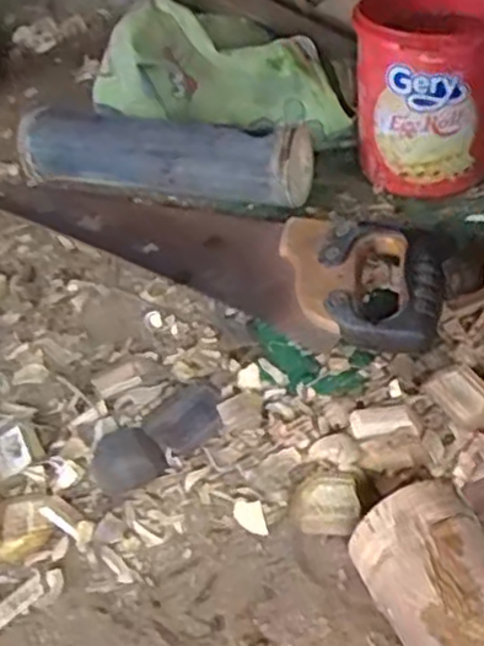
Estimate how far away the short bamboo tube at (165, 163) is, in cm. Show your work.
Endpoints: (17, 147), (314, 169)
Physical size ≈ 28.9 cm
Apparent size = √((314 - 17)² + (169 - 147)²) = 298 px
Focal length ≈ 790 px
Depth = focal length · physical size / apparent size = 790 · 28.9 / 298 = 76.6 cm
